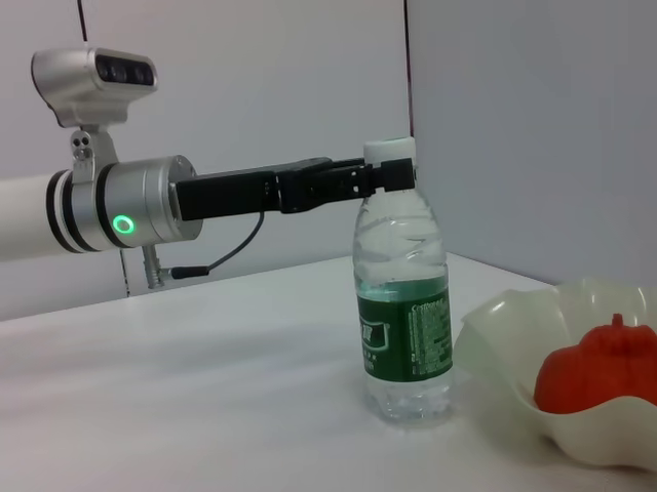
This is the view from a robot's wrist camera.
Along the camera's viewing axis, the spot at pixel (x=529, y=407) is 0.327 metres out.
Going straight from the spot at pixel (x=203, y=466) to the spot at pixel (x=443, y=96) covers 0.559 metres.
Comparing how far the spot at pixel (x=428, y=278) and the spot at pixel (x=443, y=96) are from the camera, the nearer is the spot at pixel (x=428, y=278).
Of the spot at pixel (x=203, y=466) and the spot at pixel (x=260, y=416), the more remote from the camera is the spot at pixel (x=260, y=416).
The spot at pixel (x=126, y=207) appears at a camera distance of 0.381 metres.
